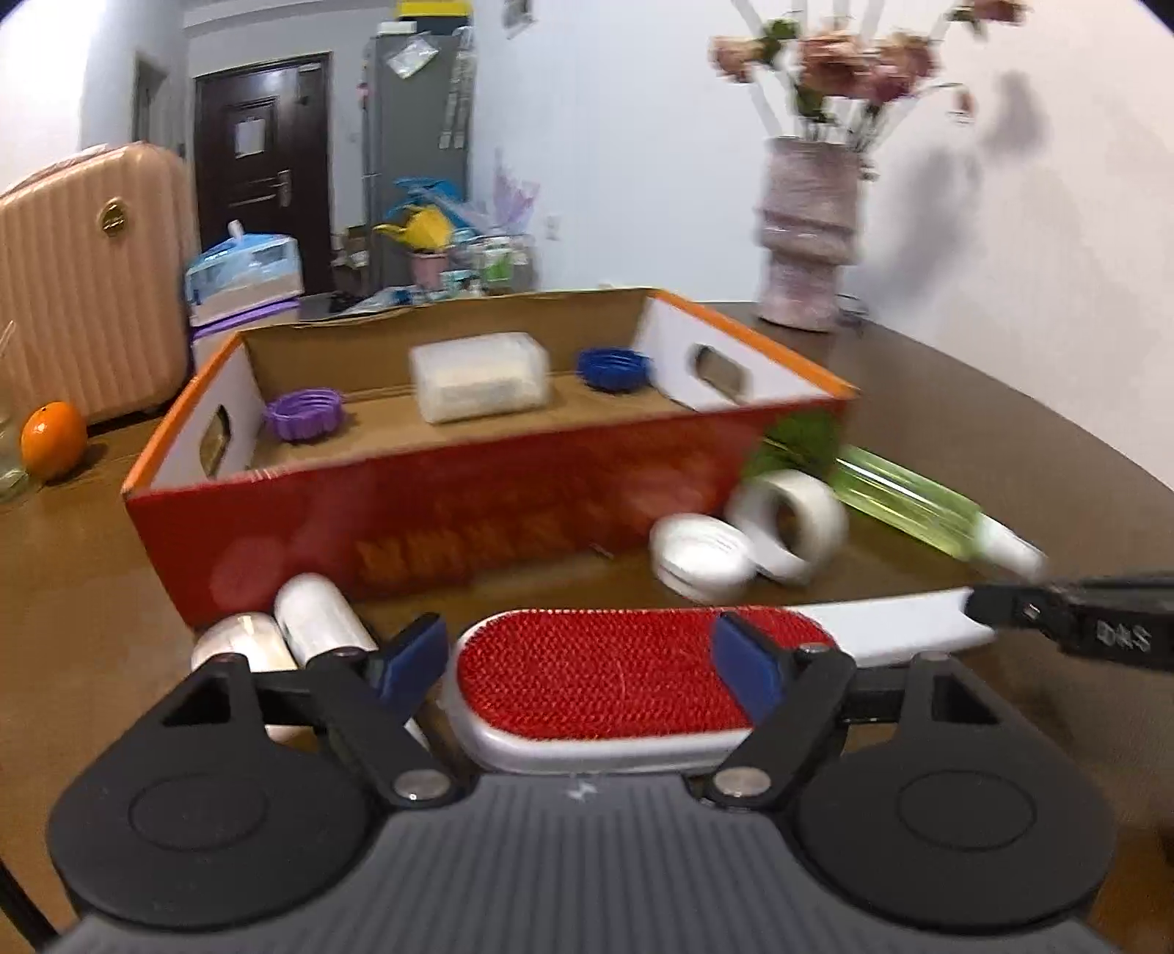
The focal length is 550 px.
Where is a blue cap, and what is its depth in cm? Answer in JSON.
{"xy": [613, 367], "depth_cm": 40.9}
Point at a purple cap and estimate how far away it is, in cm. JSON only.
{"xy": [304, 414], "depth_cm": 31.3}
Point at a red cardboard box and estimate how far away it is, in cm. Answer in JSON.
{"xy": [440, 514], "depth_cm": 20.1}
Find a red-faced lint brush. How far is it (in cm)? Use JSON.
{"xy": [609, 675], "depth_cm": 12.7}
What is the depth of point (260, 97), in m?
2.921
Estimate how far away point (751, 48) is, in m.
0.445
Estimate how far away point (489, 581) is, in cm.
22.9
